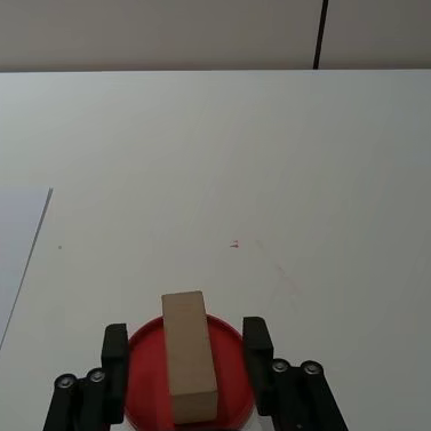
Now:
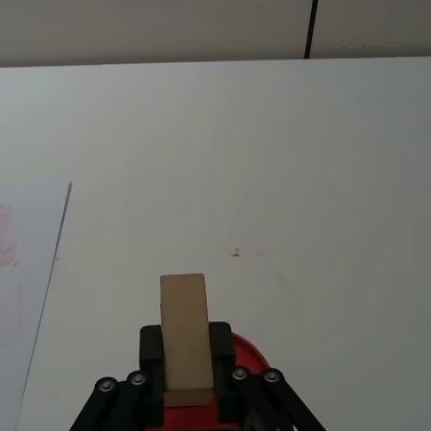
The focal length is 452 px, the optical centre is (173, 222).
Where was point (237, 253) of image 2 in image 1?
[235, 244]
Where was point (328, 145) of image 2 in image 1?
[331, 147]
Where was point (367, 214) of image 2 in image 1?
[366, 211]
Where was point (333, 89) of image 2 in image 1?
[338, 96]
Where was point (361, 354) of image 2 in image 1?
[355, 342]
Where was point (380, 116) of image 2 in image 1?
[383, 121]
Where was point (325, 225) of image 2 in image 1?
[324, 221]
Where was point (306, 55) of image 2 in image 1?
[314, 65]
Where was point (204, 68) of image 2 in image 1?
[213, 75]
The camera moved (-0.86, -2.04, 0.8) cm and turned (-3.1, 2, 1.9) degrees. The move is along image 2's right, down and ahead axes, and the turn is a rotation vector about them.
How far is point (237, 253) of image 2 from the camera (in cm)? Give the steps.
Match in image 1: (235, 244)
Lens distortion: small
Corrected for the turn = (235, 244) rotated by (3.1, -2, -1.9) degrees = (219, 218)
Disparity in y = 218 - 253 = -35 px
Pixels from centre = 218 - 222 = -4 px
Depth = (focal length * move down - pixels from centre * move ahead) / disparity = (452 * (-2.04) - (-4) * 0.8) / (-35) = (-922.08 - (-3.2)) / (-35) = -918.88 / (-35) = 26.3 cm
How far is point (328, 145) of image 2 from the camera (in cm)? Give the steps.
Match in image 1: (331, 147)
Lens distortion: small
Corrected for the turn = (331, 147) rotated by (3.1, -2, -1.9) degrees = (312, 118)
Disparity in y = 118 - 145 = -27 px
Pixels from centre = 118 - 222 = -104 px
Depth = (focal length * move down - pixels from centre * move ahead) / disparity = (452 * (-2.04) - (-104) * 0.8) / (-27) = (-922.08 - (-83.2)) / (-27) = -838.88 / (-27) = 31.1 cm
